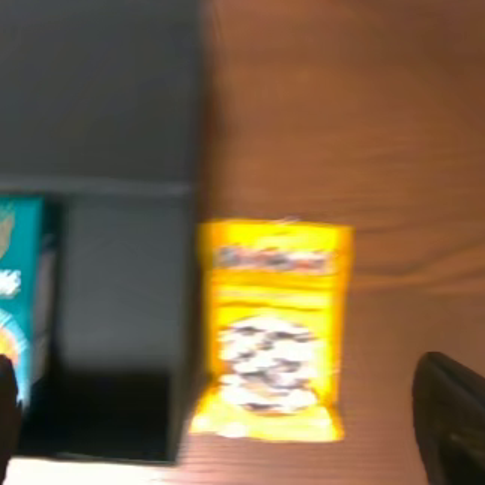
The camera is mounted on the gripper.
Prompt: I need to line up with the container at (x=126, y=306). How far sideways?
[A] 0.069 metres right
[B] 0.069 metres left
Response: B

Prompt: side-to-side offset of the yellow snack pack at (x=265, y=327) from fingertips
[A] 0.042 metres right
[B] 0.042 metres left
Response: A

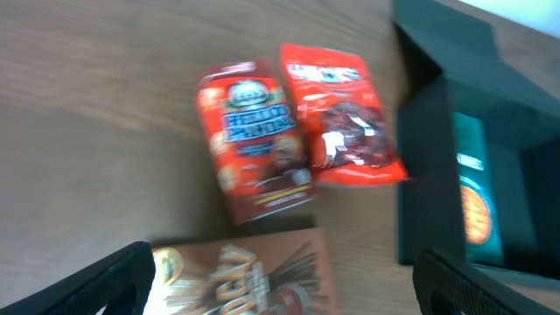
Prompt: I need to line up with the Hello Panda pack at (x=258, y=152). How far sideways? Give it in m.
Response: 0.019 metres left

Prompt: side-to-side offset of the brown stick-biscuit box at (x=241, y=276) from fingertips
[A] 0.031 metres right
[B] 0.031 metres left
Response: B

